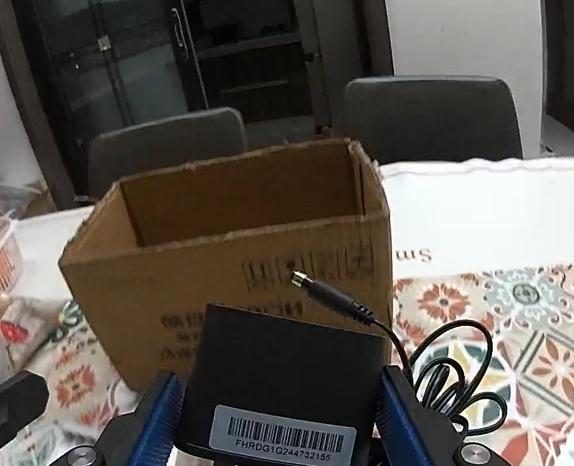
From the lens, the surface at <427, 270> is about 41.8 cm away.
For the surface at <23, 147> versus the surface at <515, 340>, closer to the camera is the surface at <515, 340>.
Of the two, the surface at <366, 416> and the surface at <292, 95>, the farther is the surface at <292, 95>.
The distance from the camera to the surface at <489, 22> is 117.4 cm.
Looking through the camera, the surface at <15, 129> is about 153.3 cm away.
